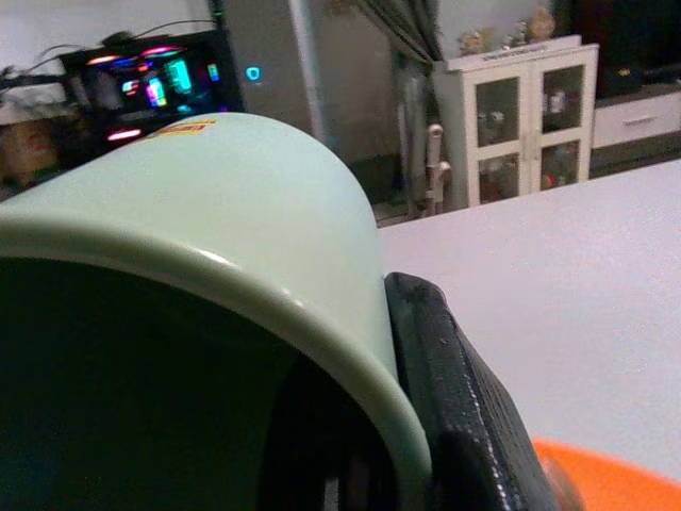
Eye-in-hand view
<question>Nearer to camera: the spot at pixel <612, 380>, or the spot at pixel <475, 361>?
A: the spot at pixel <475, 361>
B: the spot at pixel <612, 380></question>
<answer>A: the spot at pixel <475, 361></answer>
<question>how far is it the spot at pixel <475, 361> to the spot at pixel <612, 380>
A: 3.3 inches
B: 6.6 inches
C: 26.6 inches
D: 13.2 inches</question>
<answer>D: 13.2 inches</answer>
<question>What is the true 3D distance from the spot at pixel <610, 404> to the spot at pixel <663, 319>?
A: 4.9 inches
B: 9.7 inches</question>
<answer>A: 4.9 inches</answer>
